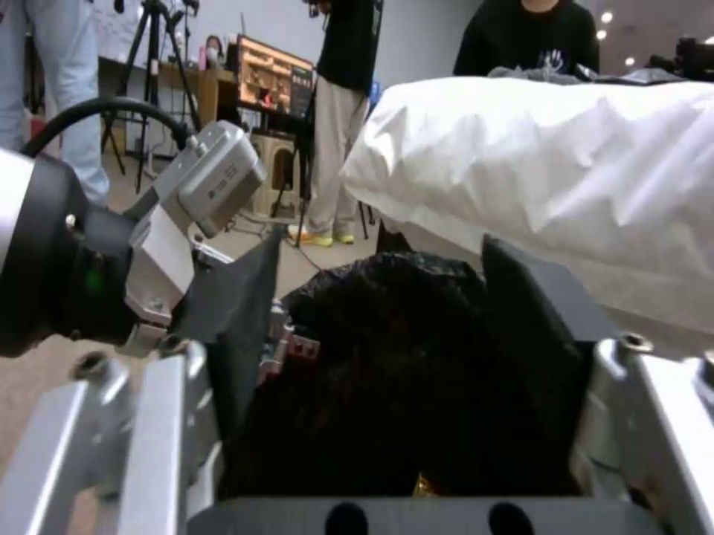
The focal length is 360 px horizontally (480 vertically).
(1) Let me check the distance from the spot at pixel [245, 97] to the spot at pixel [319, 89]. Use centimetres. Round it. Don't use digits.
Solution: Fifty-one centimetres.
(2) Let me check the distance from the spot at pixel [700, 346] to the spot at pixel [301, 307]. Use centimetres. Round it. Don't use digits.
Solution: Forty-one centimetres.
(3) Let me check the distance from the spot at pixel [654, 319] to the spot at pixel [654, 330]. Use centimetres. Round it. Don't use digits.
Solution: One centimetre.
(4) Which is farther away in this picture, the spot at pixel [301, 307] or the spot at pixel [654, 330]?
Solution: The spot at pixel [654, 330].
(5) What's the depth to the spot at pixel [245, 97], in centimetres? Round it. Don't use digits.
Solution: Two hundred four centimetres.
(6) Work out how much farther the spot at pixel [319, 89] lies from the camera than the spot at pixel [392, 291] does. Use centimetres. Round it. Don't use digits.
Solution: One hundred fifty-six centimetres.
